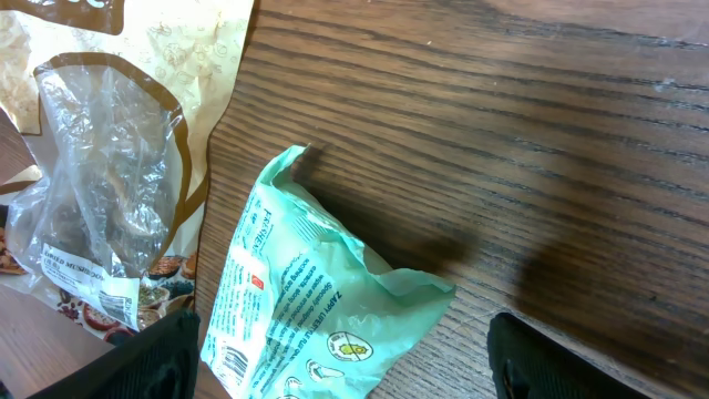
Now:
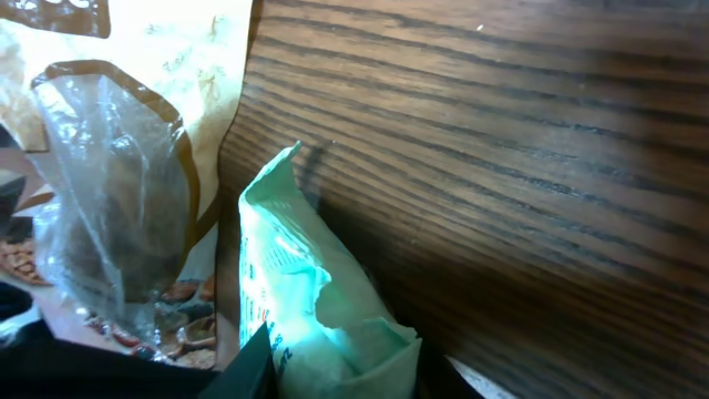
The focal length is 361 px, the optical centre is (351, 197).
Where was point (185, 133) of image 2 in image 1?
[183, 120]
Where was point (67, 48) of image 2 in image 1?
[77, 41]
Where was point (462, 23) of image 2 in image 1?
[417, 39]
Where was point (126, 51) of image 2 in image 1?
[135, 47]
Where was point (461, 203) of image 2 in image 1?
[416, 169]
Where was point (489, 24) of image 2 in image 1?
[435, 41]
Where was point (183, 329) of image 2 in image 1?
[164, 305]
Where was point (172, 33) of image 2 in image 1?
[179, 34]
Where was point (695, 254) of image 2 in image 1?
[562, 191]
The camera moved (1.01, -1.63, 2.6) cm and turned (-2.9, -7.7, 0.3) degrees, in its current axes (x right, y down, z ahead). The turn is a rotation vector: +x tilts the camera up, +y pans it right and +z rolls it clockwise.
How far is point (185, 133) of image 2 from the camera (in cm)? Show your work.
Match in image 1: (183, 120)
Lens distortion: small
Without the rotation = (183, 120) rotated by (2.9, 7.7, -0.3) degrees = (237, 106)
Disparity in x = 237 - 185 = 52 px
Pixels from centre = 237 - 351 = -114 px
Depth = (focal length * move right - pixels from centre * move ahead) / disparity = (361 * 1.01 - (-114) * 2.6) / 52 = (364.61 - (-296.4)) / 52 = 661.01 / 52 = 12.7 cm
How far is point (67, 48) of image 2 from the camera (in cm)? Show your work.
Match in image 1: (77, 41)
Lens distortion: small
Without the rotation = (77, 41) rotated by (2.9, 7.7, -0.3) degrees = (141, 35)
Disparity in x = 141 - 67 = 74 px
Pixels from centre = 141 - 351 = -210 px
Depth = (focal length * move right - pixels from centre * move ahead) / disparity = (361 * 1.01 - (-210) * 2.6) / 74 = (364.61 - (-546)) / 74 = 910.61 / 74 = 12.3 cm
